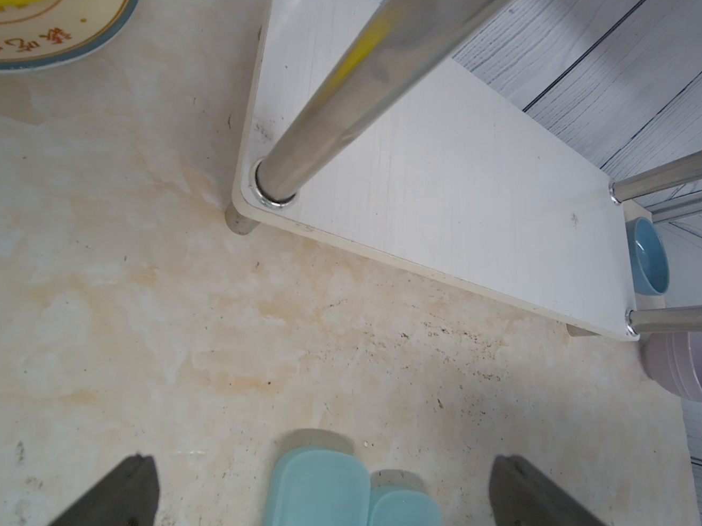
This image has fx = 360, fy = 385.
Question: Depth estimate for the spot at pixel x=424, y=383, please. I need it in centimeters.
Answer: ~33.4 centimeters

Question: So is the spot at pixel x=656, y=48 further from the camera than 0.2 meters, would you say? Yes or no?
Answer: yes

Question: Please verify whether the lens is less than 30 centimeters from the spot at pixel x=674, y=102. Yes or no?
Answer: no

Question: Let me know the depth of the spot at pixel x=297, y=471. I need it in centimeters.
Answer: ~23.7 centimeters

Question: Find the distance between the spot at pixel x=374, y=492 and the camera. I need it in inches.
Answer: ~11.0 inches

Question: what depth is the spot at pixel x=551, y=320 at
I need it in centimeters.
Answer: ~47.8 centimeters

